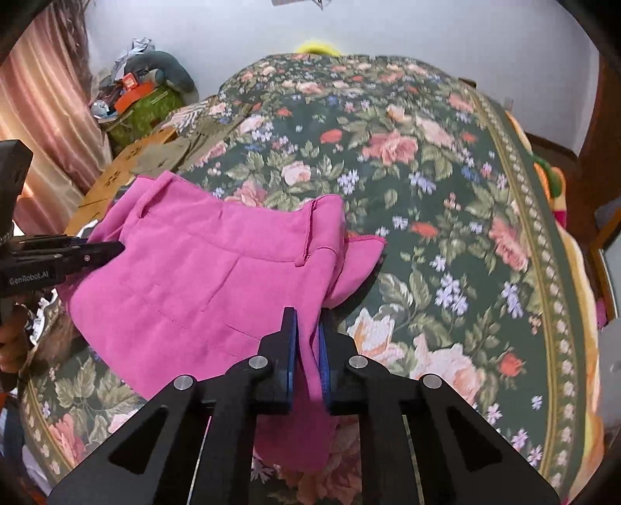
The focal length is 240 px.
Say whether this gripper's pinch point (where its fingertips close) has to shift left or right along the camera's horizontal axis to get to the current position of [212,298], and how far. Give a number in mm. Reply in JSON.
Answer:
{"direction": "left", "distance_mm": 55}

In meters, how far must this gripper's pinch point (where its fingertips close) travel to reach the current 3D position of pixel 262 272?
0.040

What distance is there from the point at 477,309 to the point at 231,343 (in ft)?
0.520

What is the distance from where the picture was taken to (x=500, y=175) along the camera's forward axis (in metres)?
0.200

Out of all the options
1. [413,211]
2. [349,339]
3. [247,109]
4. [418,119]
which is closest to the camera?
[349,339]

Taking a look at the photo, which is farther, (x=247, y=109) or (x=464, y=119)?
(x=247, y=109)

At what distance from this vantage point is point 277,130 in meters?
0.288

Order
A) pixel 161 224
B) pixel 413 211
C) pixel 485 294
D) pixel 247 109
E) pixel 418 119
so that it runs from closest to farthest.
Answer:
1. pixel 485 294
2. pixel 161 224
3. pixel 413 211
4. pixel 418 119
5. pixel 247 109

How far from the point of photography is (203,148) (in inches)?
17.18

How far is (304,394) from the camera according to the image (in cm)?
9.1

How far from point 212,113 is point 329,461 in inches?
27.78

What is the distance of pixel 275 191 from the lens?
0.804 ft

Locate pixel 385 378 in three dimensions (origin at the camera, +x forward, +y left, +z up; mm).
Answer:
(67, -27, -39)

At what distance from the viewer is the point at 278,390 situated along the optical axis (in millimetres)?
65

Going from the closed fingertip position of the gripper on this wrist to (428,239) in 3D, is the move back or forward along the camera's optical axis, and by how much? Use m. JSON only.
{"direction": "forward", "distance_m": 0.038}

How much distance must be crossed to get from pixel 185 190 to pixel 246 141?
0.146 meters

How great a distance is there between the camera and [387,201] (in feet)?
0.658

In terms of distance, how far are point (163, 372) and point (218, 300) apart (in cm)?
5.5

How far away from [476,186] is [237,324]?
0.262 m

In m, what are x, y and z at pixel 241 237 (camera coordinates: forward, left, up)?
(0.159, 0.042, 0.013)

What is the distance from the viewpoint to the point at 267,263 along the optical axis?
0.144 m

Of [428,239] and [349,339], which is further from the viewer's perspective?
[428,239]

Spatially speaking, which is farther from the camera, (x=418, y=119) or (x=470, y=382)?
(x=418, y=119)

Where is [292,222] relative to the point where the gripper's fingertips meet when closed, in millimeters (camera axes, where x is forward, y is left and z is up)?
(33, 9, 60)

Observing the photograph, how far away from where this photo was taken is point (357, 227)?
0.194 metres

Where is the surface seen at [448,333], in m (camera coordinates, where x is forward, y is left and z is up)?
(0.124, -0.090, -0.047)

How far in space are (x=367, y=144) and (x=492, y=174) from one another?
158mm
